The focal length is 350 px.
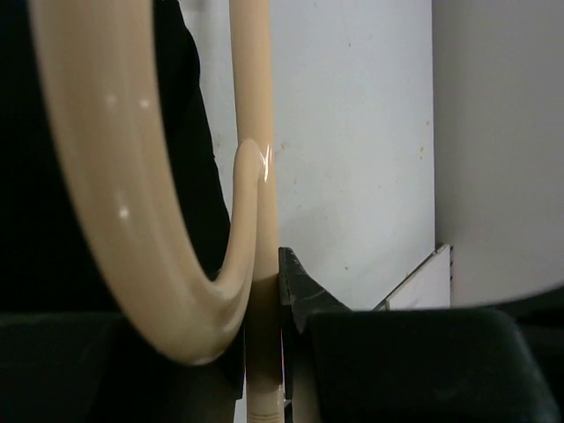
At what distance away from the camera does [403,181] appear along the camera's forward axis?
43.1 centimetres

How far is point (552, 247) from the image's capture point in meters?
0.47

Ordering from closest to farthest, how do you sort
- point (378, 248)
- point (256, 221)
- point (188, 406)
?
point (188, 406) < point (256, 221) < point (378, 248)

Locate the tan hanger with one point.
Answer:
(123, 176)

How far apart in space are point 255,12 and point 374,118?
0.963ft

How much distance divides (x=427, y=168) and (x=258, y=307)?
0.44m

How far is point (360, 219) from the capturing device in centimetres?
37.8

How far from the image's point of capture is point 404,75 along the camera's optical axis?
398mm

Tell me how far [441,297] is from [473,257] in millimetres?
85

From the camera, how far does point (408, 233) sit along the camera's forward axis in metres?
0.46

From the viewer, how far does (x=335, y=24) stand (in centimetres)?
30.4

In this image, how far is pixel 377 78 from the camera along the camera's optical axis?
36.1 cm

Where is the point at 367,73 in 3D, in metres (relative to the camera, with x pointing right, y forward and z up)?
(0.089, 0.348, 0.143)

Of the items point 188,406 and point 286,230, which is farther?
point 286,230

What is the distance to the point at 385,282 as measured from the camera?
442 millimetres

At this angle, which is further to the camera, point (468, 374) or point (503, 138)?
point (503, 138)

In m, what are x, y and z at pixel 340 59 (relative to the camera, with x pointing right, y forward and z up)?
(0.055, 0.316, 0.143)

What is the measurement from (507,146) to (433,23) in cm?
19.3
